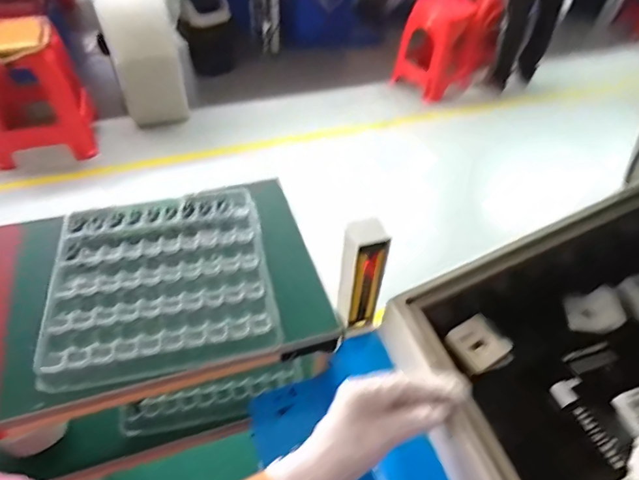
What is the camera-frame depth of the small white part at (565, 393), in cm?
44.8
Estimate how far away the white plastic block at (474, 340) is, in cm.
47.8
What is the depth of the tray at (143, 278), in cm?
55.5
